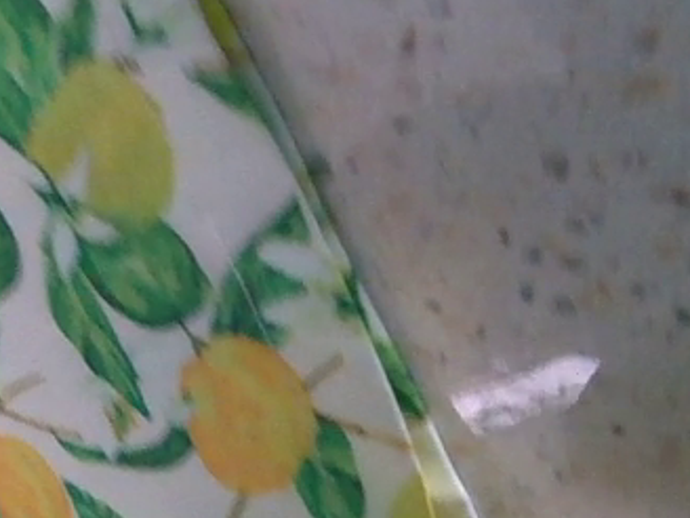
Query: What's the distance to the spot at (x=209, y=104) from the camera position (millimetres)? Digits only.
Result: 99
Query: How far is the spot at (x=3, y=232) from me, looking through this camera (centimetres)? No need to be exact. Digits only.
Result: 12
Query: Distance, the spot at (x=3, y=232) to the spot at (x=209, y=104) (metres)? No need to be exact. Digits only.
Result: 0.05
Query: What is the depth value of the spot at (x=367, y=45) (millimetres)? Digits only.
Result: 95
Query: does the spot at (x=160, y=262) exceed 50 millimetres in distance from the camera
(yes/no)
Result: yes
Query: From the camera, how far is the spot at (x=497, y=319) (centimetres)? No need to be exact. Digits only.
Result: 10
